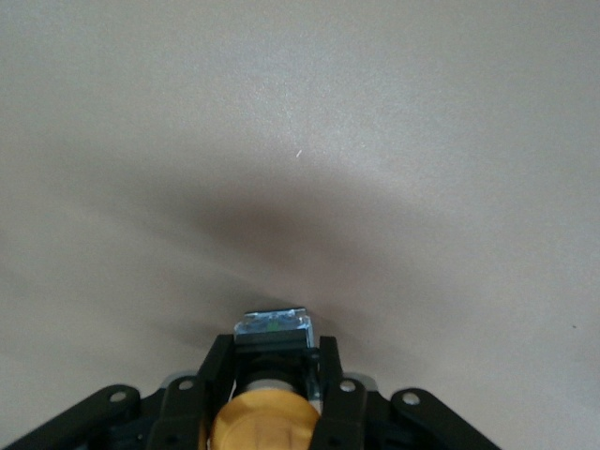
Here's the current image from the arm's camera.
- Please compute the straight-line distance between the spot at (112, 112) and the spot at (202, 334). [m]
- My estimate is 0.120 meters.
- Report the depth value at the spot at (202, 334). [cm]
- About 19.2 centimeters.
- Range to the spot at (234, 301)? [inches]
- Looks like 7.4 inches.
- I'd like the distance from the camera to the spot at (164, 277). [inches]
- I'd estimate 7.3 inches.
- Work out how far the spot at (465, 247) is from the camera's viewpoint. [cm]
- Looks like 18.4 centimeters.
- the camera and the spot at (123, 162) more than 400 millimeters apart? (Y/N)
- N.
